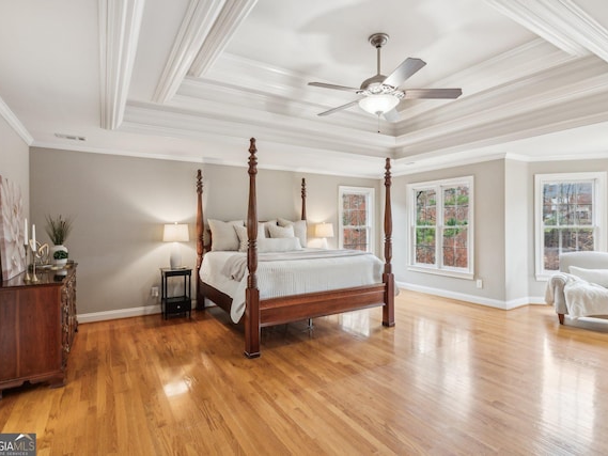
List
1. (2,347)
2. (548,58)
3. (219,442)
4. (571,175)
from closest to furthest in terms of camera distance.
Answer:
(219,442)
(2,347)
(548,58)
(571,175)

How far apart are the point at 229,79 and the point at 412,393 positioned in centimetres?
332

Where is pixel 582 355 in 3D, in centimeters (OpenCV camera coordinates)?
(271, 123, 336)

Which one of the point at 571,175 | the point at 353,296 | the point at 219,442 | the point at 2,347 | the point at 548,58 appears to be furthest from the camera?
the point at 571,175

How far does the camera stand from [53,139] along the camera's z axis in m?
4.20

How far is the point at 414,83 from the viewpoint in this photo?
3.87 meters

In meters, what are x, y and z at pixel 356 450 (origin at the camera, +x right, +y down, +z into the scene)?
(0.30, 1.27, 2.00)

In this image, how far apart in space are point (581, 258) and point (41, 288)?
20.1ft

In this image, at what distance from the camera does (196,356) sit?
136 inches

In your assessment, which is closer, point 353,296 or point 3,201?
point 3,201

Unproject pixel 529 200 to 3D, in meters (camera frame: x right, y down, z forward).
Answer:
(3.55, -0.44, 5.46)

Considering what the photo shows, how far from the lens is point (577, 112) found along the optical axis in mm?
3521

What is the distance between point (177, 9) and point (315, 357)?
298 cm

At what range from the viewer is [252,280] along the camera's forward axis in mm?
3449

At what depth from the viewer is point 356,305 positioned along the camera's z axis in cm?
413

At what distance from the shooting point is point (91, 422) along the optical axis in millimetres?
2311

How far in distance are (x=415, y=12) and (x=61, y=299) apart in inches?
141

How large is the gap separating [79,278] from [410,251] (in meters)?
5.39

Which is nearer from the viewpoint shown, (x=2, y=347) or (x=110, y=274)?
(x=2, y=347)

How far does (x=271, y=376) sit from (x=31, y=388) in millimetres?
1886

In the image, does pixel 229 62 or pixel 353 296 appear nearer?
pixel 229 62

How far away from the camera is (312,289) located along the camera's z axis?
3.82 metres

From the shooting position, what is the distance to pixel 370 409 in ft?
7.98
